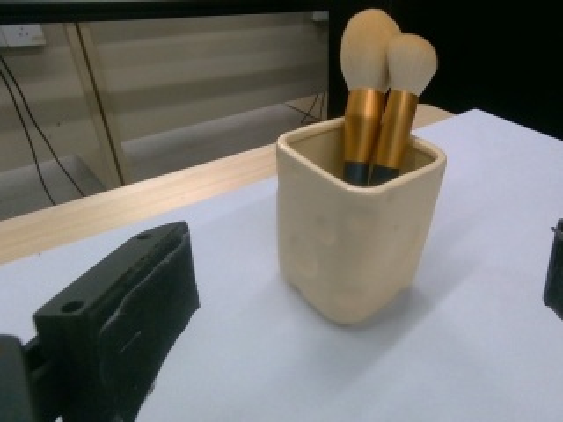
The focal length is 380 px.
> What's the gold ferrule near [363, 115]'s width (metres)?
roughly 0.022m
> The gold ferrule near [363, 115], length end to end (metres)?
roughly 0.044m
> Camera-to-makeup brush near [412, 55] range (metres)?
roughly 0.219m
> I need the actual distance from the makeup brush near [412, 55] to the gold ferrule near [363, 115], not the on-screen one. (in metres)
roughly 0.044m
